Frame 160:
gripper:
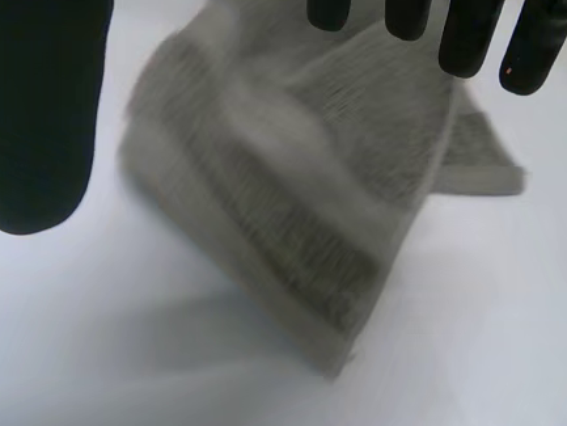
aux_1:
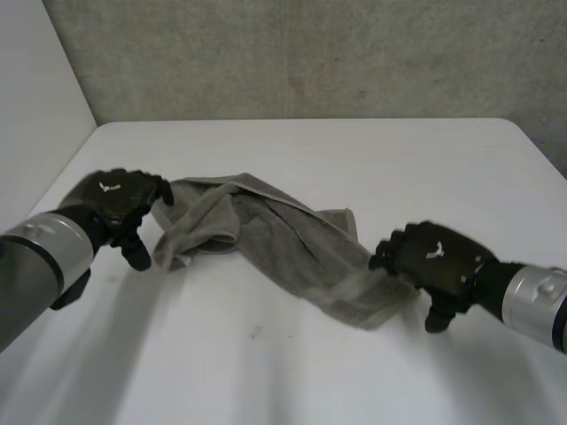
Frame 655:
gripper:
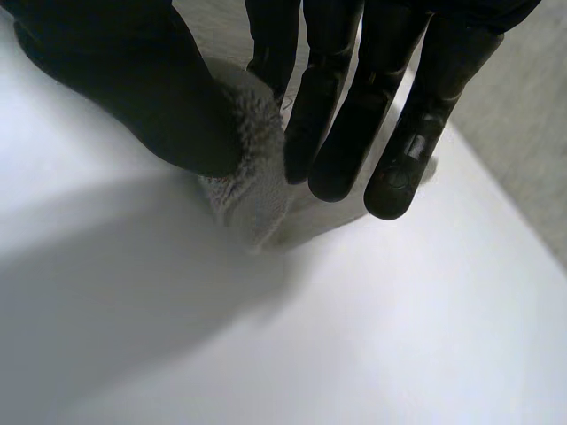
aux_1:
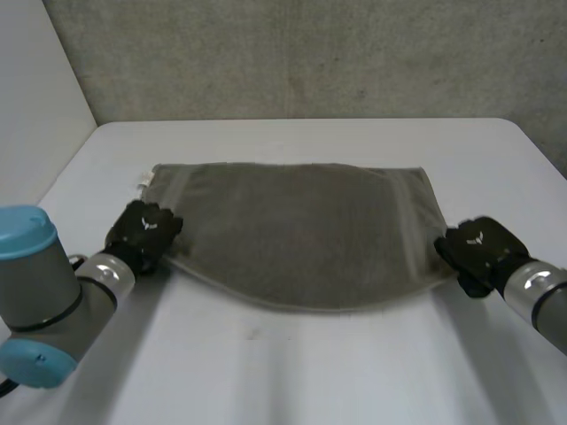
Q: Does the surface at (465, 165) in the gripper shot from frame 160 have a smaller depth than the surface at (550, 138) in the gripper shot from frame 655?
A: Yes
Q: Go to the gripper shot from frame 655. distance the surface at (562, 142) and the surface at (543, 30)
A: ~16.9 centimeters
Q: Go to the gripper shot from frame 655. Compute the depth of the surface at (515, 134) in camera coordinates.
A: ~57.2 centimeters
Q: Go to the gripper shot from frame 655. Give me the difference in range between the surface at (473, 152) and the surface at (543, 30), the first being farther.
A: ~9.7 centimeters
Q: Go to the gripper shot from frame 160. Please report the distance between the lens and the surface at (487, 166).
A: ~47.4 centimeters
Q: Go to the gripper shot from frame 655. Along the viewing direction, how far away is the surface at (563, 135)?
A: ~53.4 centimeters
